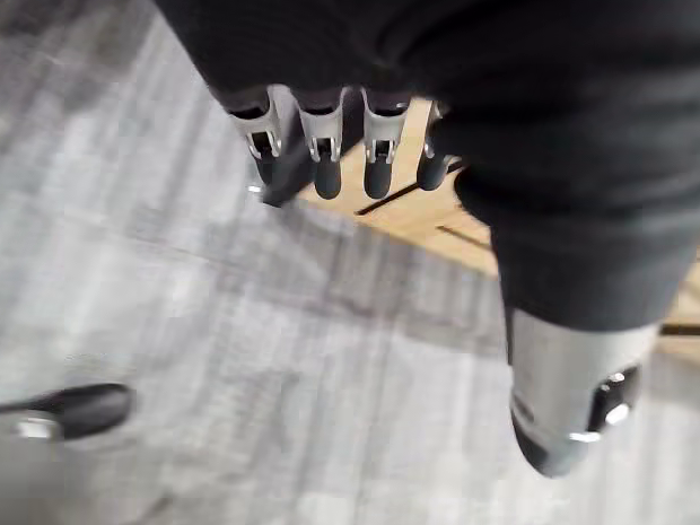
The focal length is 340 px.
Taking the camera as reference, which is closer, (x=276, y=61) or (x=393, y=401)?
(x=276, y=61)

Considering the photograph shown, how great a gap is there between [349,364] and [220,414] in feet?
0.786

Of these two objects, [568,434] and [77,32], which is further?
[77,32]

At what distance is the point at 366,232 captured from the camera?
27.88 inches

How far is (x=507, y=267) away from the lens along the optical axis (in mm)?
70

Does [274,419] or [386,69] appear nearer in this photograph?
[386,69]

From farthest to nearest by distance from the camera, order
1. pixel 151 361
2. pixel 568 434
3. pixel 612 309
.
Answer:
1. pixel 151 361
2. pixel 568 434
3. pixel 612 309

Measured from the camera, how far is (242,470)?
1.881 feet

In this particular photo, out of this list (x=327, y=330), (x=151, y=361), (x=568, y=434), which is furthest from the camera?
(x=327, y=330)

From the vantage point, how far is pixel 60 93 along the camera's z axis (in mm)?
548

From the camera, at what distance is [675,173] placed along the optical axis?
0.164 feet

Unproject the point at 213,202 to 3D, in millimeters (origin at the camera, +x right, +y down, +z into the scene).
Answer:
(-234, -103, 604)

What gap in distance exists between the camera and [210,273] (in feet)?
1.940

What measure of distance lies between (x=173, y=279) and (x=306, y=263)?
0.733ft

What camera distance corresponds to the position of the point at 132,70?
58.3 cm

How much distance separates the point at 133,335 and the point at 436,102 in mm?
609

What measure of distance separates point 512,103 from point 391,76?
1.42 inches

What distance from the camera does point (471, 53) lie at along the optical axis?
51 mm

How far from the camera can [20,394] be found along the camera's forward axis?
0.476m

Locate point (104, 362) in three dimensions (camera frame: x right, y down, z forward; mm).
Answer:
(-367, 151, 522)

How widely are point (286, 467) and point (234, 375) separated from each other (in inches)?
7.52

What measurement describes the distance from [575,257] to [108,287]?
0.631 meters

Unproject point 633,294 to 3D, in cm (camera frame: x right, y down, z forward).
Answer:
(5.1, 0.6, 5.9)
